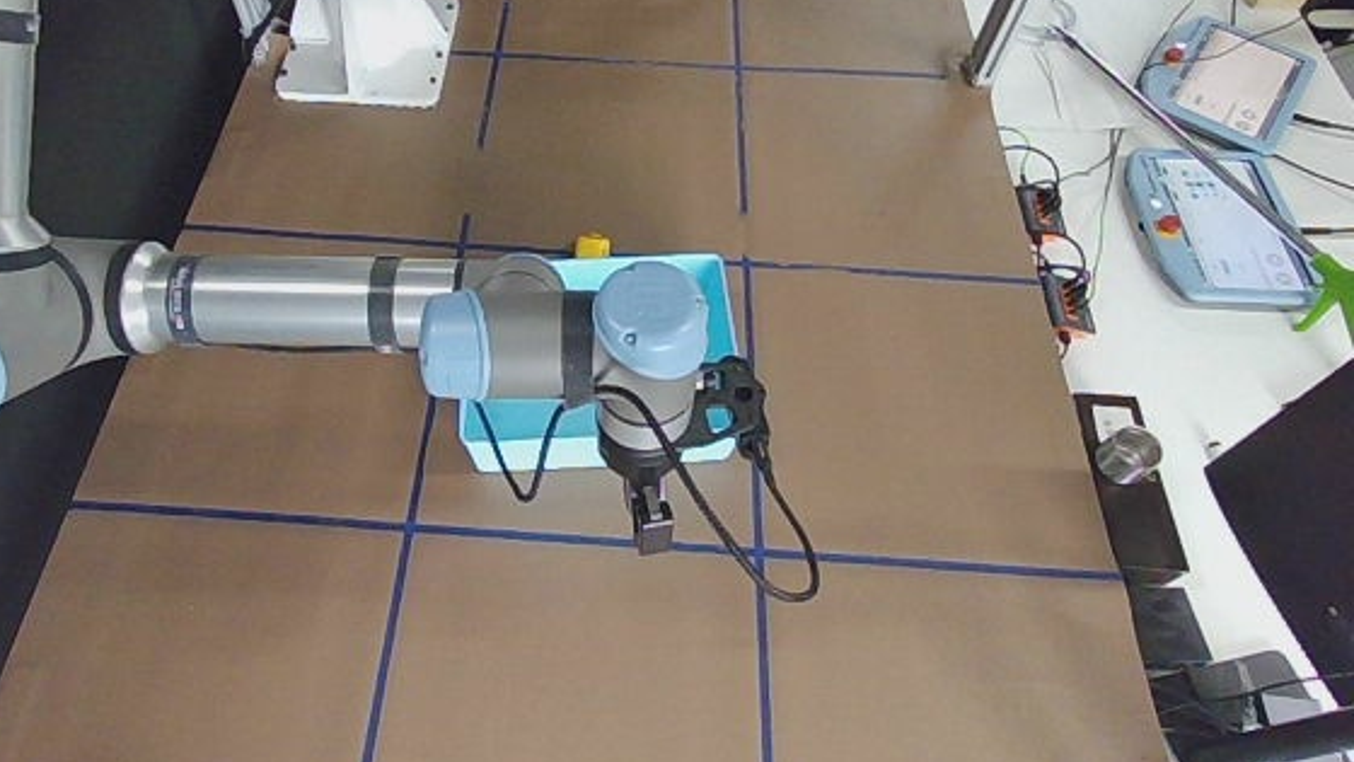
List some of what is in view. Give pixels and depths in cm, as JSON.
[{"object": "black power strip", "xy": [1065, 286], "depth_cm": 129.3}, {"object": "silver rod white stand", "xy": [1326, 279], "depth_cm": 127.6}, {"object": "steel cup", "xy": [1127, 455], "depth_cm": 108.3}]
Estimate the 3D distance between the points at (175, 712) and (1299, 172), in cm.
180.5
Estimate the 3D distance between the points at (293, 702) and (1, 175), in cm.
60.7
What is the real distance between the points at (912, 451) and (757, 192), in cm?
43.1
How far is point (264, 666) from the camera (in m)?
0.939
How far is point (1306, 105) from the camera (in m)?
1.554
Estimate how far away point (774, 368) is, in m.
1.144
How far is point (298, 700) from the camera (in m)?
0.919
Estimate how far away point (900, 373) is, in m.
1.143
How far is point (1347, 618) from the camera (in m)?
0.867
